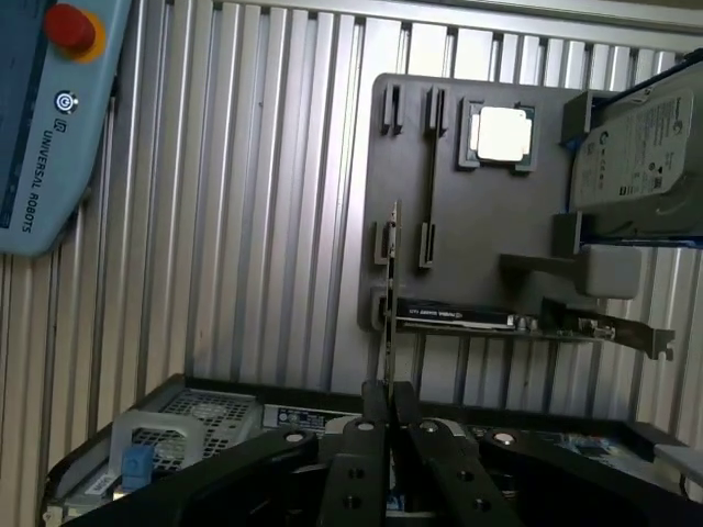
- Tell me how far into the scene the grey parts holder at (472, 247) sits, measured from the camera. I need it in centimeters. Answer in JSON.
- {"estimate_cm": 36.6}
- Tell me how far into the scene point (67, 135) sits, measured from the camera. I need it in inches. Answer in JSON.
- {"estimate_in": 12.6}
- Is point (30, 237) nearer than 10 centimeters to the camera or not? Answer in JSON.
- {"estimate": false}
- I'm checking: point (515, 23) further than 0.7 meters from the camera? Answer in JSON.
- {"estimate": false}
